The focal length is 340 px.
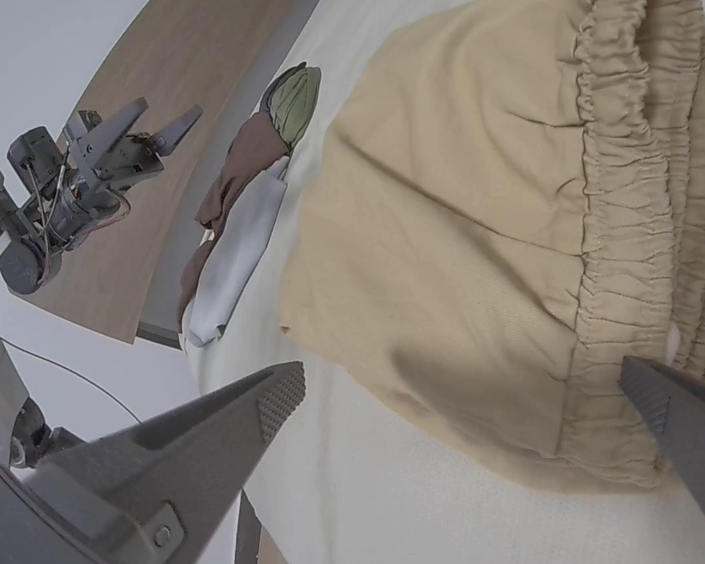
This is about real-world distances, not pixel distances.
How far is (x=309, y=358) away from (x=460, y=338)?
0.178 meters

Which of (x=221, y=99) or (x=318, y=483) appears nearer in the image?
(x=318, y=483)

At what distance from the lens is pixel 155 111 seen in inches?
34.82

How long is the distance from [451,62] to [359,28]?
412 millimetres

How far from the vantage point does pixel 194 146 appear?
942 millimetres

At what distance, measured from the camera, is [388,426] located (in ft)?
0.604

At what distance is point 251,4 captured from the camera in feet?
3.093

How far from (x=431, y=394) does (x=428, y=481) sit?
6.2 centimetres

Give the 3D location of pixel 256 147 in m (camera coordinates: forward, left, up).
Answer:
(0.539, 0.164, 0.207)

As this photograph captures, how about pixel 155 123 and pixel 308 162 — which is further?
pixel 155 123

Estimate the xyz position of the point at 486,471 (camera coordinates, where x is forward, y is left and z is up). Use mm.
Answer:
(129, -49, -80)

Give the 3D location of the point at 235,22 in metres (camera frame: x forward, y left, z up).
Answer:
(0.936, 0.442, 0.797)

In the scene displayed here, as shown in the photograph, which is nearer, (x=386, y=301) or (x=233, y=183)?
(x=386, y=301)

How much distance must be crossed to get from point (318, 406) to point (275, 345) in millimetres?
104

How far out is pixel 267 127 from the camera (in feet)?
1.747

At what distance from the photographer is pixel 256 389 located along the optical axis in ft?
0.298

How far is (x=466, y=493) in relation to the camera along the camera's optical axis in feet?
0.443

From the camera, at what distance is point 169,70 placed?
0.881 meters

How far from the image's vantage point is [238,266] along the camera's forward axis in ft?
1.573

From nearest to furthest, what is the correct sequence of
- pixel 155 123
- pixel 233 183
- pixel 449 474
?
pixel 449 474 → pixel 233 183 → pixel 155 123

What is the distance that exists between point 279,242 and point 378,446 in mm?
283

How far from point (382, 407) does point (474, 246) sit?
0.372 ft

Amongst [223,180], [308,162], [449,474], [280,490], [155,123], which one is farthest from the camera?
[155,123]
